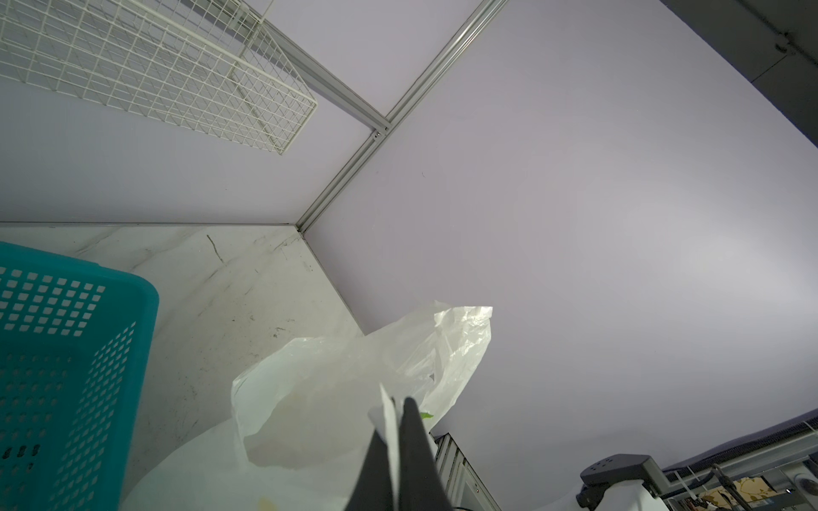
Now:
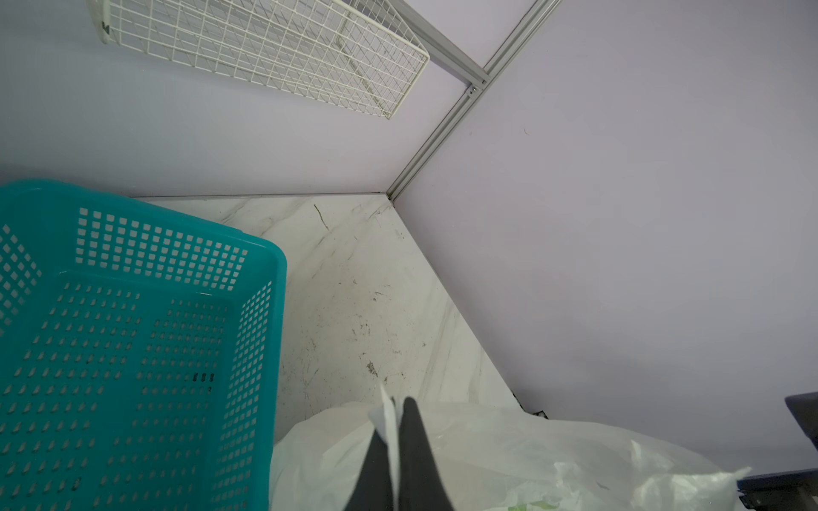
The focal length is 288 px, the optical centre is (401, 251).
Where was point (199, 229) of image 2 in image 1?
[32, 262]
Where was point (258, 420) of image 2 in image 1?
[96, 493]
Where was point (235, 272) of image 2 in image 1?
[87, 313]
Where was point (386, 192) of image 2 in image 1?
[295, 224]
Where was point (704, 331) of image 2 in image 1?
[562, 343]
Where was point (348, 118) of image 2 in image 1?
[248, 148]
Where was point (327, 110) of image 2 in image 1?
[223, 139]
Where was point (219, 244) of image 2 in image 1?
[62, 280]
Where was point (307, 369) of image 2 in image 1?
[182, 422]
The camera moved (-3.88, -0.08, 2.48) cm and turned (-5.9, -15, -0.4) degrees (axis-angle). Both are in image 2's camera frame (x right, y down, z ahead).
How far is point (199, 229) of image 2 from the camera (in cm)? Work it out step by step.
Same point in image 1: (32, 262)
Lens distortion: small
Without the rotation = (32, 262) rotated by (5.9, 15, 0.4) degrees = (183, 231)
Shift in x = 183 - 199 = -16 px
Pixels from centre = 183 - 401 = -218 px
Depth = (focal length * move right - pixels from centre * move ahead) / shift = (288 * (-3.88) - (-218) * 2.48) / (-16) = (-1117.44 - (-540.64)) / (-16) = -576.8 / (-16) = 36.0 cm
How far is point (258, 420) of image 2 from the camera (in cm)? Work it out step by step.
Same point in image 1: (96, 493)
Lens distortion: small, but non-square pixels can throw off triangulation
Depth ~ 29.2 cm
